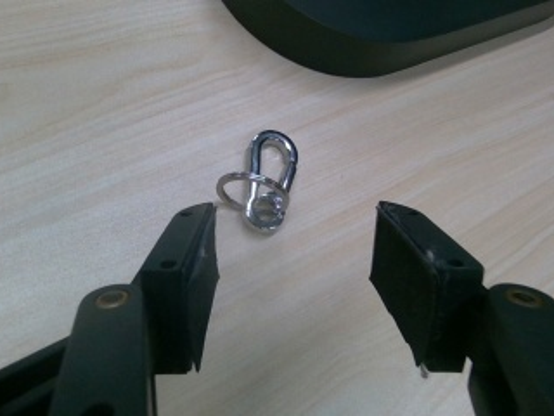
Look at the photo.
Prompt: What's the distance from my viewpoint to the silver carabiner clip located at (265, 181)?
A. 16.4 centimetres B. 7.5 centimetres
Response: A. 16.4 centimetres

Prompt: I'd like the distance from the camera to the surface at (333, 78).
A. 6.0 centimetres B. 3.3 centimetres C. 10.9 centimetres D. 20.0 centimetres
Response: D. 20.0 centimetres

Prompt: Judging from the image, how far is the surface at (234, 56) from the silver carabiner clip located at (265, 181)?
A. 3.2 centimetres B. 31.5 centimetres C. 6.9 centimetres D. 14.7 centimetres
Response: C. 6.9 centimetres

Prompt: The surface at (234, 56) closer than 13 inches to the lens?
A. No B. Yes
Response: B. Yes

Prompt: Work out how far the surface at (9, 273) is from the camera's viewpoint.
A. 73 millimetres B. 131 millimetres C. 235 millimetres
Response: B. 131 millimetres

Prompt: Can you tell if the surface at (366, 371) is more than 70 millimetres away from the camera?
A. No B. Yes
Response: B. Yes

